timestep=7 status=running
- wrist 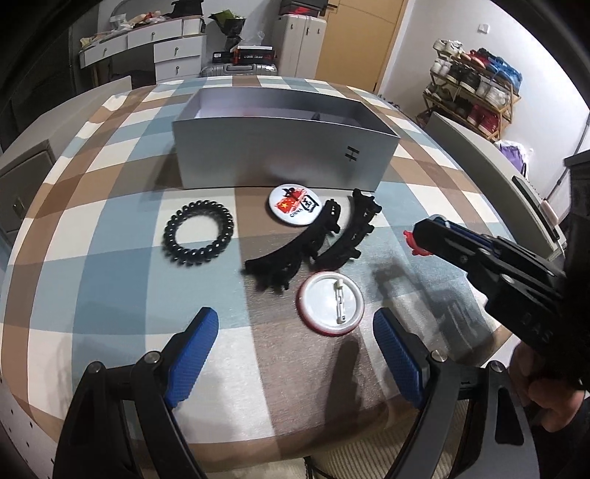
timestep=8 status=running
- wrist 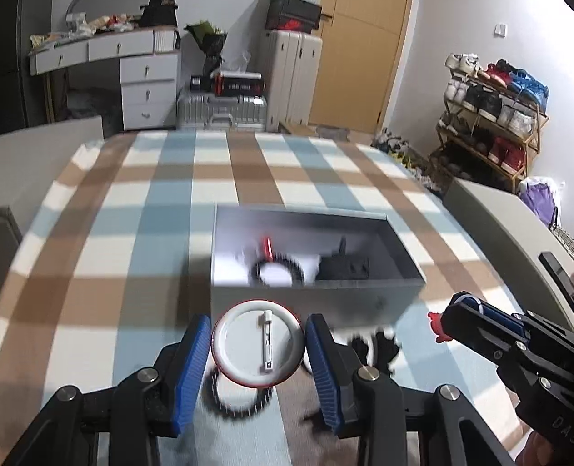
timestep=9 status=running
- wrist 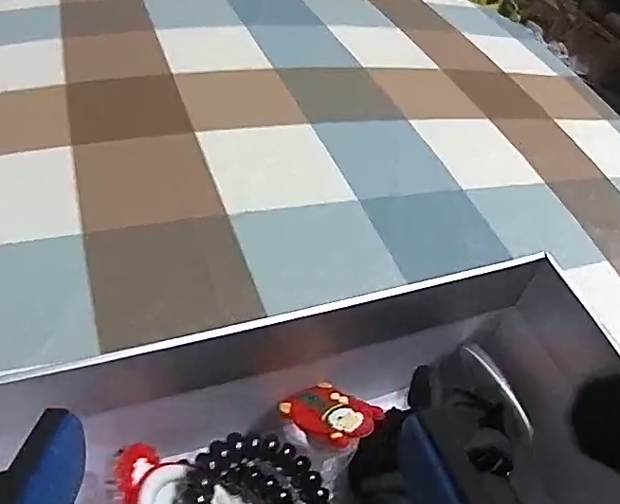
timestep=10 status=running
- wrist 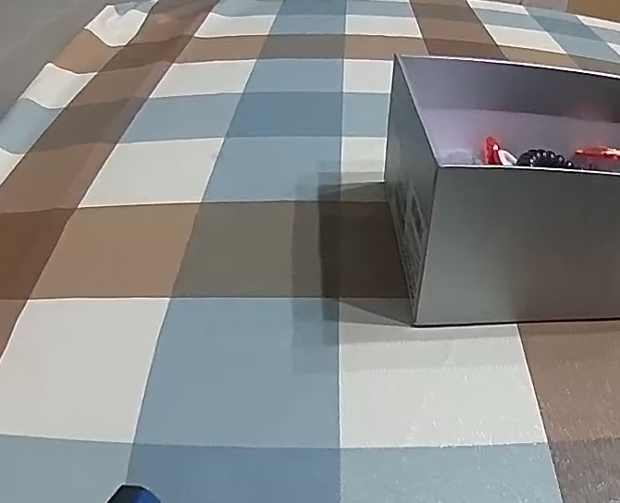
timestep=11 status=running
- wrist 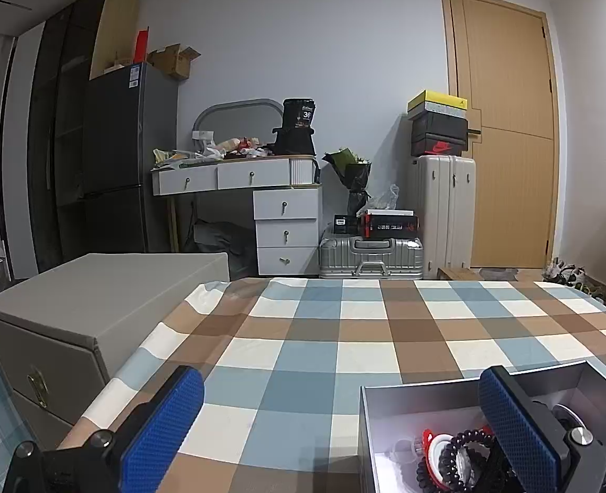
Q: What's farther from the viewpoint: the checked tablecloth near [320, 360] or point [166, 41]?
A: It would be point [166, 41].
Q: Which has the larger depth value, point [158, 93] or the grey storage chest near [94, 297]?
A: Point [158, 93] sits farther back.
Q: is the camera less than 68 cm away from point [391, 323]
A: yes
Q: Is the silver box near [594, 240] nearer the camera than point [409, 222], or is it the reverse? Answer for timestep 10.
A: Should be the silver box near [594, 240].
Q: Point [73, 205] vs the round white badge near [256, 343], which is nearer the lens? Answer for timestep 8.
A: It's the round white badge near [256, 343].
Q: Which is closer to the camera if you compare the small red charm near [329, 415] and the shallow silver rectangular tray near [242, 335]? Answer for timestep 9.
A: It looks like the shallow silver rectangular tray is nearer.
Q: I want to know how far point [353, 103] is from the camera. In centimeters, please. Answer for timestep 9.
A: About 34.2 cm from the camera.
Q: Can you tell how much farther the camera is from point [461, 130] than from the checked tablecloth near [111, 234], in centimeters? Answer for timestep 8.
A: 107.9 cm farther.
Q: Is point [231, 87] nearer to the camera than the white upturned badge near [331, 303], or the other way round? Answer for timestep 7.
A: the white upturned badge near [331, 303]
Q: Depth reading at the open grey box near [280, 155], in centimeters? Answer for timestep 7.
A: Close to 16.4 cm.
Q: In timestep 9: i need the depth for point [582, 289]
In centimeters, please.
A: Around 26.8 cm.
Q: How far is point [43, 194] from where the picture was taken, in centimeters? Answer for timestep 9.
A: I'd say 24.1 cm.
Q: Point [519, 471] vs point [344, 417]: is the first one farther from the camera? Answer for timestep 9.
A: yes
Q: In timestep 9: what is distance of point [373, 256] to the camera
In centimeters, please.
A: Looks like 25.3 cm.
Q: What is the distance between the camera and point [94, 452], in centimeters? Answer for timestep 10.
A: Maybe 15.9 cm.
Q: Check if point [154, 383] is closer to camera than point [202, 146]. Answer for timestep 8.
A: yes
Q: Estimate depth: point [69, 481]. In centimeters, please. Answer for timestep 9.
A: 9.6 cm from the camera.
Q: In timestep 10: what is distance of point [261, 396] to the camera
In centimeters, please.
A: Close to 17.4 cm.
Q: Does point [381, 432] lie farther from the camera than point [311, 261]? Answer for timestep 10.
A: no
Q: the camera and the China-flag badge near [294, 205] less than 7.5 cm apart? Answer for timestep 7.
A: no
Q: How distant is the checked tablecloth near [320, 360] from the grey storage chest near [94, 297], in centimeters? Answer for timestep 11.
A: Straight line: 33.0 cm.
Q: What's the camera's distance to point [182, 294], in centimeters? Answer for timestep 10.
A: That's 21.1 cm.
